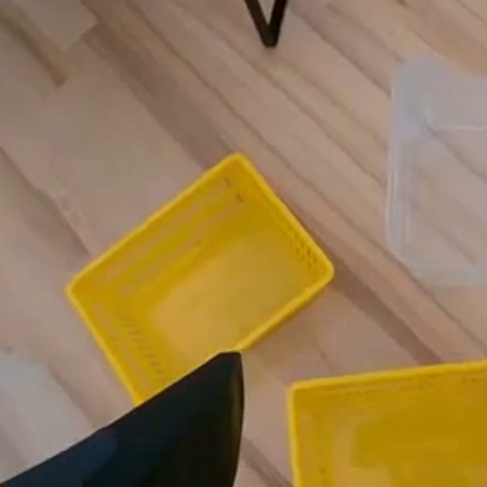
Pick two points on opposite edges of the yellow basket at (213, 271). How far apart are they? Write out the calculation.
True size ≈ 11.3 cm
Edges: (146, 222), (245, 347)
Size in the image = √((245 - 146)² + (347 - 222)²) = 159 px
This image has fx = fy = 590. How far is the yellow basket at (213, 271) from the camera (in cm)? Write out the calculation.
Depth = focal length × true size / size in the image = 590 × 11.3 / 159 = 41.9 cm
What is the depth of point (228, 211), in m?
0.442
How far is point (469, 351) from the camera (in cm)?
40.8
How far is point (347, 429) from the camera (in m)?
0.402
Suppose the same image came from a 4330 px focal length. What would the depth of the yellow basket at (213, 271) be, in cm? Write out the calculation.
Depth = focal length × true size / size in the image = 4330 × 11.3 / 159 = 307.7 cm
